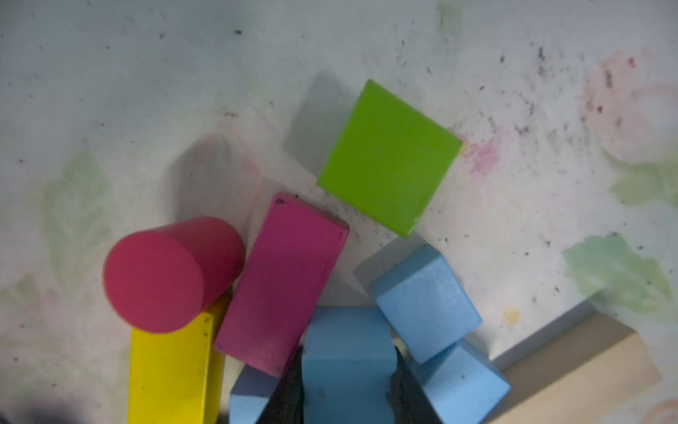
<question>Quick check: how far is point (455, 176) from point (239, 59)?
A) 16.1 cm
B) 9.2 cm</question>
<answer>B</answer>
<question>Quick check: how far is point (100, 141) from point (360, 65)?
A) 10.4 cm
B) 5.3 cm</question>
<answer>A</answer>
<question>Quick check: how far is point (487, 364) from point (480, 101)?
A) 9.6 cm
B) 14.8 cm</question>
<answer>A</answer>
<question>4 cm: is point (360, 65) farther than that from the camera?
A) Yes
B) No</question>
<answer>A</answer>
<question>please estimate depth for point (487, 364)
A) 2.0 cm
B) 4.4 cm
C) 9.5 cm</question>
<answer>C</answer>
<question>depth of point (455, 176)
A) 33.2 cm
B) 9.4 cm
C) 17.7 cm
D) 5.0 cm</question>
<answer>B</answer>
